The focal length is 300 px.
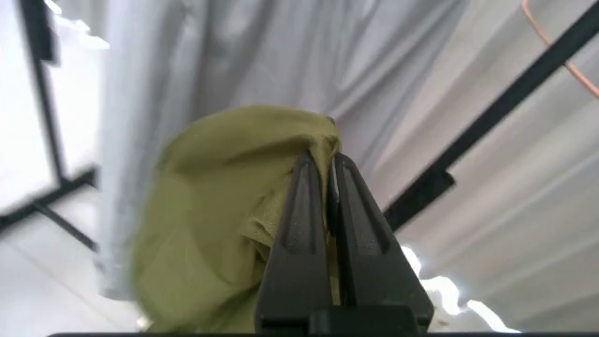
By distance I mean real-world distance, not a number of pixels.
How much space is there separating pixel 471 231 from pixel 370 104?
0.86 meters

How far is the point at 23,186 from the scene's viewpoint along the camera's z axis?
0.87 meters

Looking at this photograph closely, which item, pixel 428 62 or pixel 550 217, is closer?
pixel 428 62

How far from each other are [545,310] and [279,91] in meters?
1.40

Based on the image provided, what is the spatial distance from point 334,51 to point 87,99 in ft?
3.80

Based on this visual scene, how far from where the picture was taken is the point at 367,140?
58.6 cm

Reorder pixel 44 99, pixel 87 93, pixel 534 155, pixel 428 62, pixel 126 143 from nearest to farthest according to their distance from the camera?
pixel 126 143, pixel 428 62, pixel 44 99, pixel 534 155, pixel 87 93

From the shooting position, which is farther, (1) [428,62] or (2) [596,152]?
(2) [596,152]

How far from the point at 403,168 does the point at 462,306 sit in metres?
0.71

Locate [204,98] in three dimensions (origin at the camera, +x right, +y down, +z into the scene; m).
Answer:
(-0.119, -0.091, 0.391)

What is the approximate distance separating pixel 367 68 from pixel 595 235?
1027mm

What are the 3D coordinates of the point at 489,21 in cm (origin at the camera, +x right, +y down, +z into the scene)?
(50.6, -38.7, 78.5)

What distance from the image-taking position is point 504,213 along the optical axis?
1029 millimetres

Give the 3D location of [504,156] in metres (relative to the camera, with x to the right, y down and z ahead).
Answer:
(0.653, -0.039, 0.943)

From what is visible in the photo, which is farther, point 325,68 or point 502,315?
point 502,315

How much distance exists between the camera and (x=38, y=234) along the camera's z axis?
81.5cm

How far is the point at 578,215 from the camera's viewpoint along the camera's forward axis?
926 mm

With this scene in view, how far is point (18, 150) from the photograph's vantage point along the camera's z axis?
3.079 feet

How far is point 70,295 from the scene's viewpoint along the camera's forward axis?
0.76 m

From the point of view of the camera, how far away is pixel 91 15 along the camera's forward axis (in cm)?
131.5

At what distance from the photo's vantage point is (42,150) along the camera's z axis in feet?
3.17

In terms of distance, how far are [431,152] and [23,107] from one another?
55.98 inches

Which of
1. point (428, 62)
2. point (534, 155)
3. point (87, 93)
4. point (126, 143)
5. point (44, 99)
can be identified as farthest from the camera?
point (87, 93)
